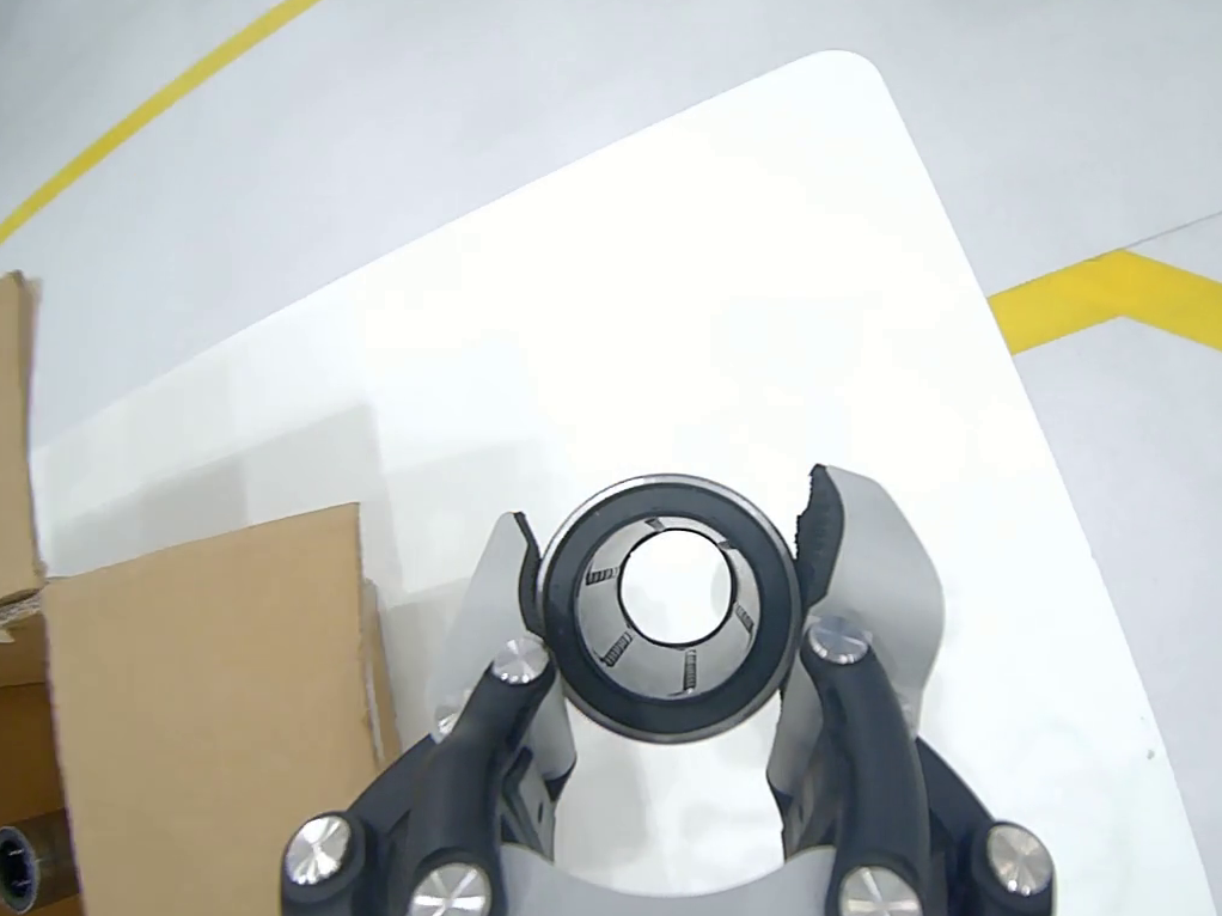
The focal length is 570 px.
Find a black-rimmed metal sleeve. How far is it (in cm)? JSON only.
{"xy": [771, 624], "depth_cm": 9.9}
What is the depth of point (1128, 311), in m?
0.78
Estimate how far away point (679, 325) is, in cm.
30.4
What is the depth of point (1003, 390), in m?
0.26
